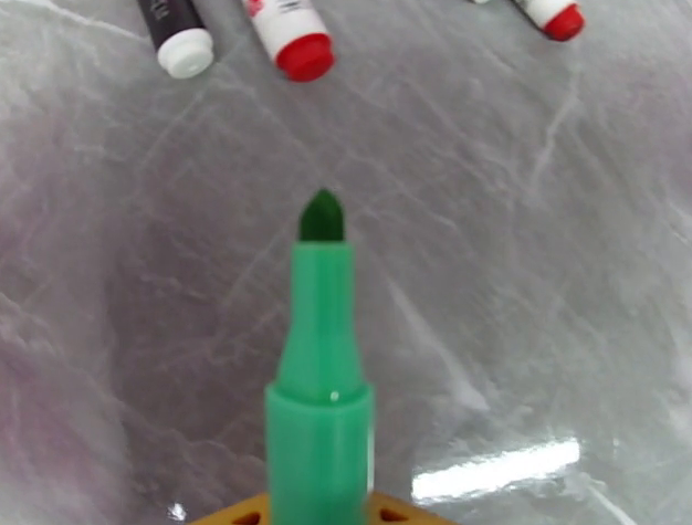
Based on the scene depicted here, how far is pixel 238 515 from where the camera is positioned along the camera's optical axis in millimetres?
75

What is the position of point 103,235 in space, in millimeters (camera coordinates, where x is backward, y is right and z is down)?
(-114, -66, -8)

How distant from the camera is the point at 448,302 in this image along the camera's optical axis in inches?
4.71

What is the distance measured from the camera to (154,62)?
117mm

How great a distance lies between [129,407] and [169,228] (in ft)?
0.166

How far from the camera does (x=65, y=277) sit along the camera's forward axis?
0.113 m

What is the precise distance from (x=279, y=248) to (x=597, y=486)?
0.126 m

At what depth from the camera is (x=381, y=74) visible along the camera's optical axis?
12.1 cm

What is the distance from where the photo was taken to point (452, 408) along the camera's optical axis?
119 millimetres

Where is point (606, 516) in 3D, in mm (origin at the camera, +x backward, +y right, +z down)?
(-121, 92, 86)

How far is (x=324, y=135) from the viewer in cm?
11.9

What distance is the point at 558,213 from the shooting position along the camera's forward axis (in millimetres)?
123

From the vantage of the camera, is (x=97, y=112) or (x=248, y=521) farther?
(x=97, y=112)

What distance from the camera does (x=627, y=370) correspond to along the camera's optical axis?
0.123 m

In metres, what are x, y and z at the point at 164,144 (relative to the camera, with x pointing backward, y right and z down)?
(-0.116, -0.049, -0.033)

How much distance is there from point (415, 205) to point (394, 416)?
5.6 cm

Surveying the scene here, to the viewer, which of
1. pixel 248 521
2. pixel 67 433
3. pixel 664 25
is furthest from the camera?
pixel 664 25

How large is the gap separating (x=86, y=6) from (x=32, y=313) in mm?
101

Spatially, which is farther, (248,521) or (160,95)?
(160,95)

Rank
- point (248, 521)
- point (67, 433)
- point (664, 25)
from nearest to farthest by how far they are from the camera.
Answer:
point (248, 521) → point (67, 433) → point (664, 25)

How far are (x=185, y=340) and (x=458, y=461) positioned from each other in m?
0.082

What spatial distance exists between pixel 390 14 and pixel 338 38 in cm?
1.8
